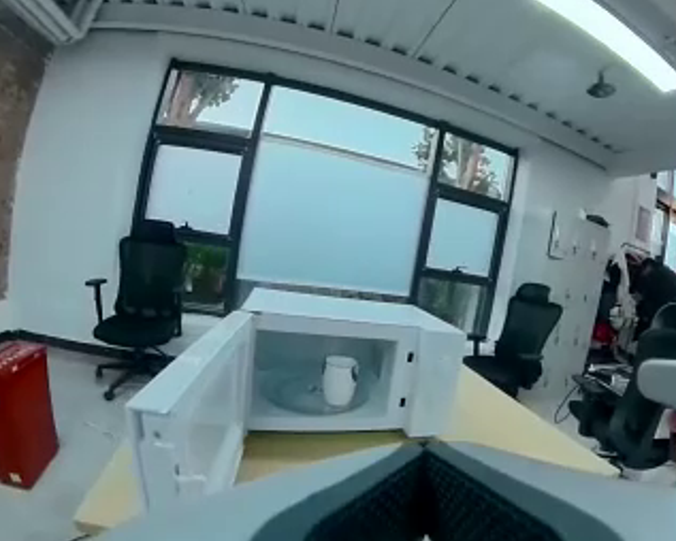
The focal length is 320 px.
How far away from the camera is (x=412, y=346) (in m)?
0.629

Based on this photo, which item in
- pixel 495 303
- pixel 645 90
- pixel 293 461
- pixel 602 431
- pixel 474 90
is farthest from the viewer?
pixel 495 303

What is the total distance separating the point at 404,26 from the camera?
2.083m

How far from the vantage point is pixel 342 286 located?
2933 millimetres

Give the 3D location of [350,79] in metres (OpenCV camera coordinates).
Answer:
(0.056, -1.641, 2.588)

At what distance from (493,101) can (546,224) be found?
1.268 metres

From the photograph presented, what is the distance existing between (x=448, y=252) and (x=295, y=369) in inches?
101.71

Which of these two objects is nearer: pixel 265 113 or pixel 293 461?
pixel 293 461

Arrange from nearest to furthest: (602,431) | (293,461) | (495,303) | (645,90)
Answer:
(293,461), (602,431), (645,90), (495,303)

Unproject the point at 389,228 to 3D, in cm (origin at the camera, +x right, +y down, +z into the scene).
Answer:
(46.5, -39.0, 294.5)

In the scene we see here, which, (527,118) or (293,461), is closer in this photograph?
(293,461)

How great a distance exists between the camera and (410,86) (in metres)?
2.619

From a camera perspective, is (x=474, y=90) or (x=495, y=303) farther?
(x=495, y=303)

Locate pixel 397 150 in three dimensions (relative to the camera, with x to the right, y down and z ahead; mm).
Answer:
(532, -1146, 2916)

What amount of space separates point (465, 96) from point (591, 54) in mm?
1128

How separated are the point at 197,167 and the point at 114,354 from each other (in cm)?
163.1

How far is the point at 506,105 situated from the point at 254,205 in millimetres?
2483

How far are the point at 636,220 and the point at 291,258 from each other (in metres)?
4.220

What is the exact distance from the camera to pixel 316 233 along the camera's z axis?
2868 millimetres

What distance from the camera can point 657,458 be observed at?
896mm

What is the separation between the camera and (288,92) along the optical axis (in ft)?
9.079

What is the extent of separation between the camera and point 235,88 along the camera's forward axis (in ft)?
8.858

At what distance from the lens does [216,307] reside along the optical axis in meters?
2.823
